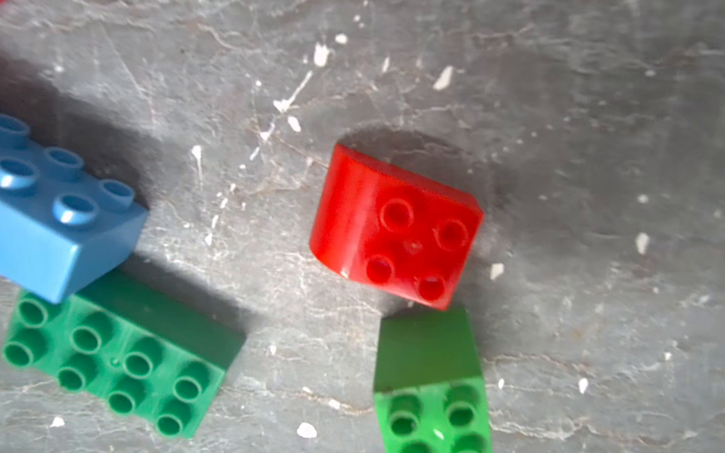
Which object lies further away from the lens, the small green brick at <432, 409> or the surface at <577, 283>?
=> The more distant is the surface at <577, 283>.
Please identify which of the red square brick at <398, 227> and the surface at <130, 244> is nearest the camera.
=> Going with the red square brick at <398, 227>.
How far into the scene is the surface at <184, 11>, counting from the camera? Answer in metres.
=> That's 0.128 meters.
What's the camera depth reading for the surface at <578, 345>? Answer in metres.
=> Depth: 0.144 meters.
